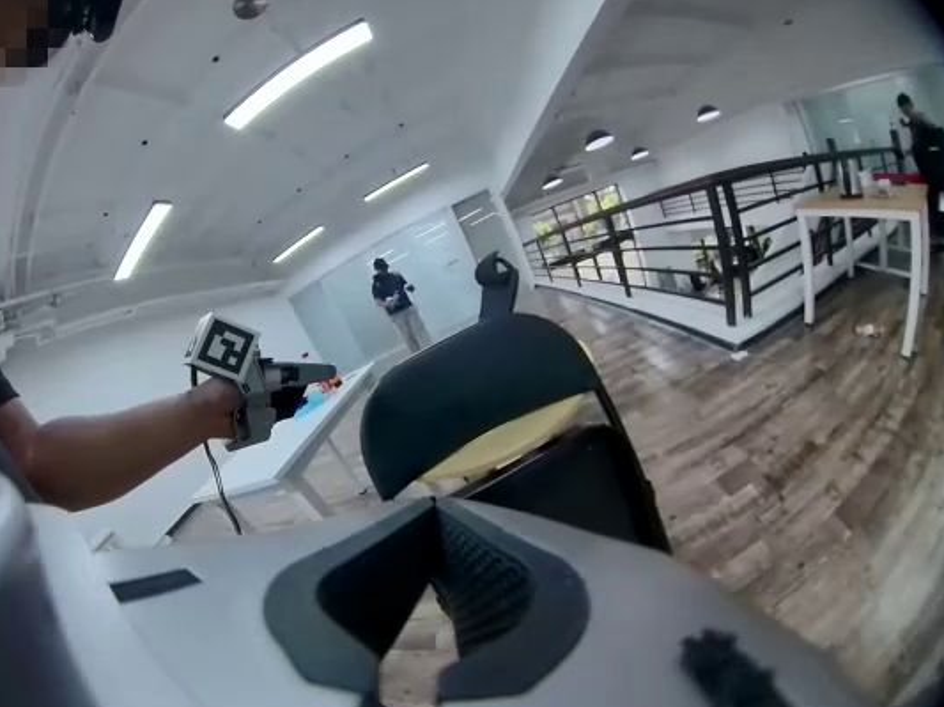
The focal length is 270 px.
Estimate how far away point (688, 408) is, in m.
1.03
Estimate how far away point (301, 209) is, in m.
4.67
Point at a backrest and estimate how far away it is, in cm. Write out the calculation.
Position in the image: (500, 369)
Opposite edges: (361, 431), (591, 364)
Apparent size = √((591 − 361)² + (431 − 364)²) = 240 px
True size ≈ 42.2 cm
Distance = focal length × true size / apparent size = 270 × 42.2 / 240 = 47.5 cm
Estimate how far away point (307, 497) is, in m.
0.70
